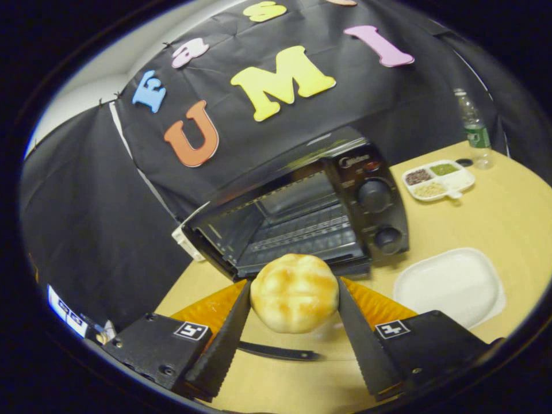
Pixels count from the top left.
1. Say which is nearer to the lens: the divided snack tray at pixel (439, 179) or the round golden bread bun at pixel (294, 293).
the round golden bread bun
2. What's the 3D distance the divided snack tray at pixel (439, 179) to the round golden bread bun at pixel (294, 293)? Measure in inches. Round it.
17 in
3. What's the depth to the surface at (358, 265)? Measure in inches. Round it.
10 in
